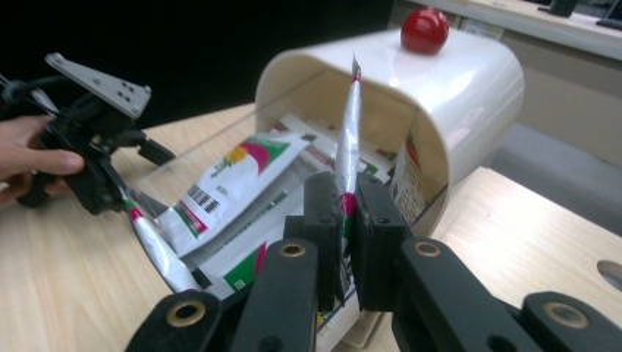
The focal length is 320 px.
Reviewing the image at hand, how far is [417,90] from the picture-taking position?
139 mm

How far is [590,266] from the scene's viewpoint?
0.356 metres

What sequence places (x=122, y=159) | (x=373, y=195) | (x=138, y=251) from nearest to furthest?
(x=373, y=195) < (x=138, y=251) < (x=122, y=159)

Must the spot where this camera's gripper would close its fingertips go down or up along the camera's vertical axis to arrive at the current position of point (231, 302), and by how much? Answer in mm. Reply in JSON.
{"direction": "down", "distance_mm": 19}

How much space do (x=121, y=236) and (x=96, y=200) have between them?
53 millimetres

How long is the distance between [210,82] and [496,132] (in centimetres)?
79.5

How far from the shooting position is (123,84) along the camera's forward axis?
0.941 feet

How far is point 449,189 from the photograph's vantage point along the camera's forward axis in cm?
13.8

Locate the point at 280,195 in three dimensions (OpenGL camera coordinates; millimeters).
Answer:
(-14, -9, -149)

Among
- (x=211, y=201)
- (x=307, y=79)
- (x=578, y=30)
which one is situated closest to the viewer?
(x=211, y=201)

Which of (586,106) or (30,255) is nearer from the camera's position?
(30,255)

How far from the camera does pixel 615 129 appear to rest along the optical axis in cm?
116.5

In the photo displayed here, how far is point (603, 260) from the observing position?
0.367 metres

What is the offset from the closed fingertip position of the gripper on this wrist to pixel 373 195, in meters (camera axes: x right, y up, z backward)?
(0.009, 0.001, 0.022)

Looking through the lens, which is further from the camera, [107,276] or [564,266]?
[564,266]

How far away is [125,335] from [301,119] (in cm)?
21.0

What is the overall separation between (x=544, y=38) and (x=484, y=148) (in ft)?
4.625

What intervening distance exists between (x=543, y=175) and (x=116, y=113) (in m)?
1.928

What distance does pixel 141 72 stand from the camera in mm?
712

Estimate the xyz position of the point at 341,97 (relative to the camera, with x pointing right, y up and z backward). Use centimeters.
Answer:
(2.3, 6.0, -24.3)

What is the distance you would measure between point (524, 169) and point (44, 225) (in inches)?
75.91

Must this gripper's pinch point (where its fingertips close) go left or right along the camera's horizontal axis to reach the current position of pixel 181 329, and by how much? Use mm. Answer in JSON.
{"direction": "left", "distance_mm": 30}

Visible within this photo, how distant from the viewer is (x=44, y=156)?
0.861 ft

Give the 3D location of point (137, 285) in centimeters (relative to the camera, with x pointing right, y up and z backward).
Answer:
(-14.9, -9.4, -27.2)

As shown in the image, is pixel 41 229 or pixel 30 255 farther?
pixel 41 229

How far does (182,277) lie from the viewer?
12.6cm

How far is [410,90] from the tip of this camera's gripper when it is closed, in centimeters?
6.1
